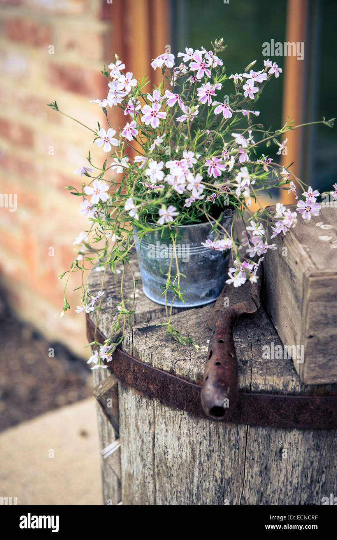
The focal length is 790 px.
Input: I'd like the distance from the camera to the rusty iron tool. Measure in meters. No need to be exact. Digits only.
Output: 0.82
Input: If I drew a straight line from the galvanized metal bucket at 189,263 to the wooden block at 109,399, how long would it be? Measure in meters. No need to be exact. Digits only.
Output: 0.19
Input: How much distance separates the camera from the galvanized metal bucket? Measure in meters. No need to be exact. Digits only.
Output: 0.88
Input: Judge whether the spot at 312,432 lies more than 1 m away from the camera. Return a boolean.
Output: false
Input: Tell me how far into the scene the wooden block at 109,399 sits, measured from the camera. Measure in meters. No need to be exact. Digits only.
Output: 0.94
Input: Looking at this photo, what's the depth of the spot at 140,396? Measure in meters. No need to be exact. Digits only.
Output: 0.90
